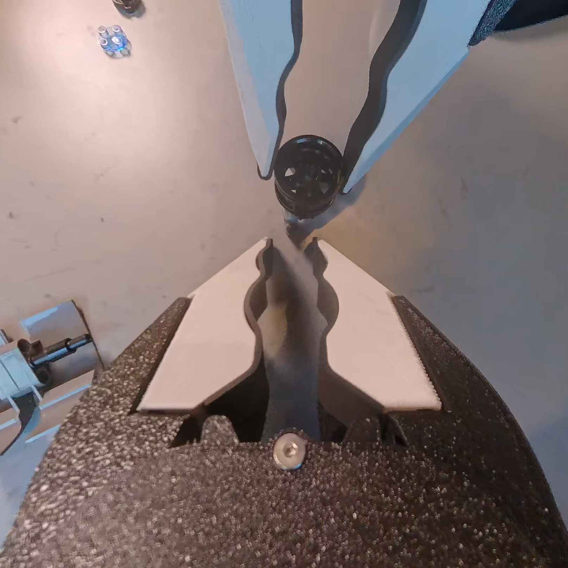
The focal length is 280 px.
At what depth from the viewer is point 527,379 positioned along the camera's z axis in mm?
153

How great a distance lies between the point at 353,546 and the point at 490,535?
2.1cm

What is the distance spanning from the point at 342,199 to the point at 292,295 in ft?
0.21

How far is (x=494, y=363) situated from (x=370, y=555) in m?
0.15

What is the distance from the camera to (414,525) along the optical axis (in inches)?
1.74

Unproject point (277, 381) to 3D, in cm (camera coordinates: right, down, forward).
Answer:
(-0.3, 4.9, 14.8)

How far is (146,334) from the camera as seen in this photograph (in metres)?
0.08

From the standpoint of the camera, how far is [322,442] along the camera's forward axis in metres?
0.14

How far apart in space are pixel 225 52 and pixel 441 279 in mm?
188

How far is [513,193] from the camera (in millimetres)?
167

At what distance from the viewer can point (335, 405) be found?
0.08 m

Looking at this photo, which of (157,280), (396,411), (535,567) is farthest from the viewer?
(157,280)

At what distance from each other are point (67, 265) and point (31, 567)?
0.452 feet

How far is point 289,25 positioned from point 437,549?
0.395 feet

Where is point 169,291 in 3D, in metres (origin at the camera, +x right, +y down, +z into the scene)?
(-0.059, 0.003, 0.151)

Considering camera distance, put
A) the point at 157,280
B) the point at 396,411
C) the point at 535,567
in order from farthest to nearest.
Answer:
the point at 157,280 > the point at 396,411 > the point at 535,567

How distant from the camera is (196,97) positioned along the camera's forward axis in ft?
0.54

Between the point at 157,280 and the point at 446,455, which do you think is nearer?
the point at 446,455

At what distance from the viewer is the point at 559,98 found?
0.580 ft

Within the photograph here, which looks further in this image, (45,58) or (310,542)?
(45,58)

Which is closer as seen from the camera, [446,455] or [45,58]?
[446,455]

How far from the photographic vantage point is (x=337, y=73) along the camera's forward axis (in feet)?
0.56

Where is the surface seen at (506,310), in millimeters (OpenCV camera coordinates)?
(128, 15, 157)
